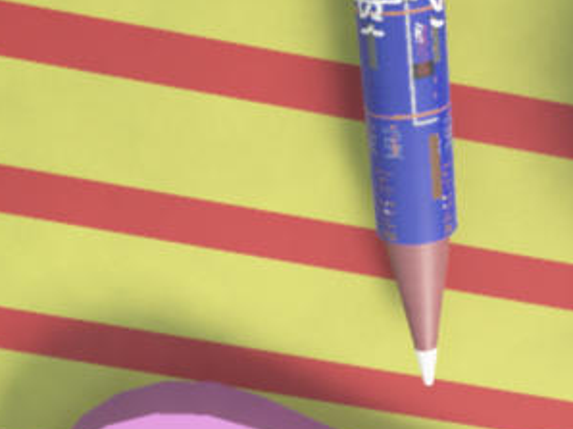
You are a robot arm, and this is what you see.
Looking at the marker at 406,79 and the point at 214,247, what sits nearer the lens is the marker at 406,79.
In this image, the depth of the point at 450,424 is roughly 10 inches.
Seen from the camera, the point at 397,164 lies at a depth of 8 inches.
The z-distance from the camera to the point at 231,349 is 10 inches.
